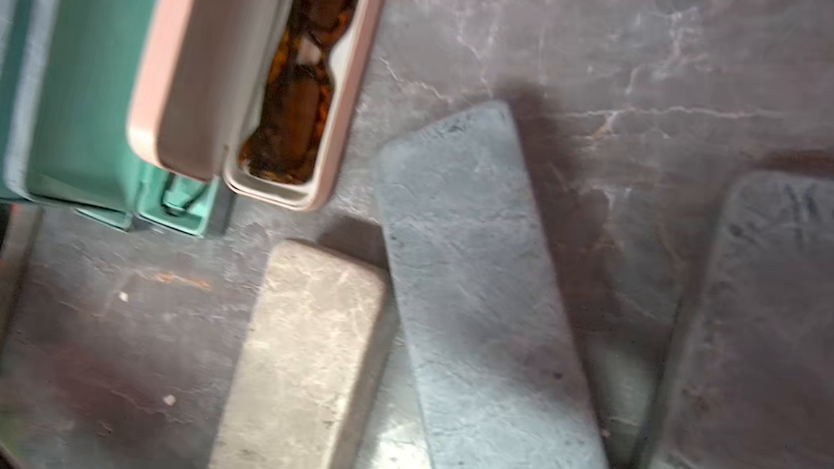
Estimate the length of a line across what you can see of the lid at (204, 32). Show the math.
True size ≈ 6.5 cm
Edge pixels: (152, 18), (273, 52)
Size in the image = √((273 − 152)² + (52 − 18)²) = 126 px
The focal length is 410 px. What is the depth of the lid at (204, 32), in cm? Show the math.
Depth = focal length × true size ÷ size in the image = 410 × 6.5 ÷ 126 = 21.2 cm
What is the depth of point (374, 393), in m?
0.22
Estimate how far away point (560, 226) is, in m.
0.19
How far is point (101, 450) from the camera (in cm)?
29.6
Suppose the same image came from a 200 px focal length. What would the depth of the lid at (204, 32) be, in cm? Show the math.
Depth = focal length × true size ÷ size in the image = 200 × 6.5 ÷ 126 = 10.3 cm
